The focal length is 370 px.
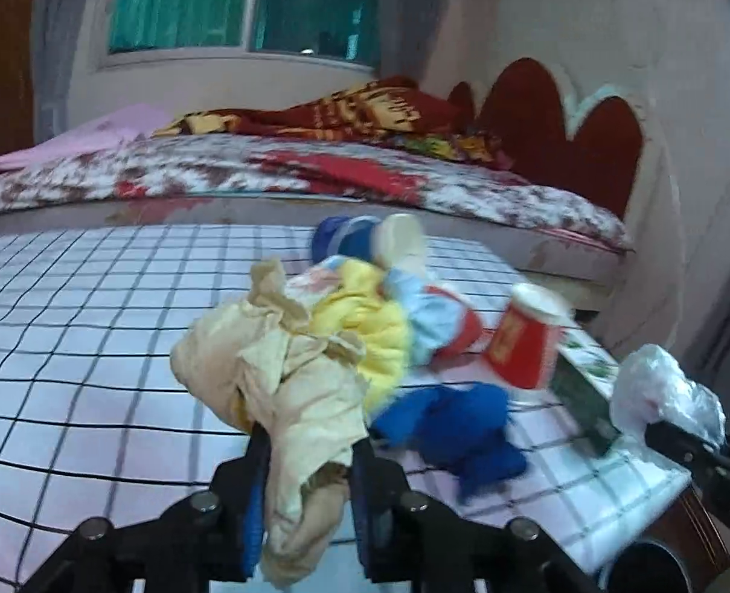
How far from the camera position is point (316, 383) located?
0.108 meters

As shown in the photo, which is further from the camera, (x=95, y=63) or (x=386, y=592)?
(x=95, y=63)

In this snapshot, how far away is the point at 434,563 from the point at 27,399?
274 mm

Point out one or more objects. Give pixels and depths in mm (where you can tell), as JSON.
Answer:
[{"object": "beige crumpled cloth", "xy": [281, 384], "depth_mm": 106}, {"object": "dark round bin", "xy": [648, 588]}]

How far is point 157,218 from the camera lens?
54.4cm

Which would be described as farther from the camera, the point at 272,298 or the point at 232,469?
the point at 272,298

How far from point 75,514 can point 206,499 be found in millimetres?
140

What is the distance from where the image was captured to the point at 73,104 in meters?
1.362

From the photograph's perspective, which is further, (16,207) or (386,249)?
(16,207)

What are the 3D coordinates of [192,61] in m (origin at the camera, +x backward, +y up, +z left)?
(-1.542, 1.313, 0.854)

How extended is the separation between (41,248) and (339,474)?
54.6 centimetres

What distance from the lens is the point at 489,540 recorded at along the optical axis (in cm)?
6.3

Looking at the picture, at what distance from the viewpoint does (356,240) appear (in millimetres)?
353

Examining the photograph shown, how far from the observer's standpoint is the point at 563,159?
3.916ft

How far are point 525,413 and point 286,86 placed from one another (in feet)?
6.662

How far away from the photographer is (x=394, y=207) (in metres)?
0.667

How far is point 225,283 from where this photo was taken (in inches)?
14.63

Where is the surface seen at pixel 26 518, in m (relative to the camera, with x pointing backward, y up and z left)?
(-0.101, -0.111, 0.171)
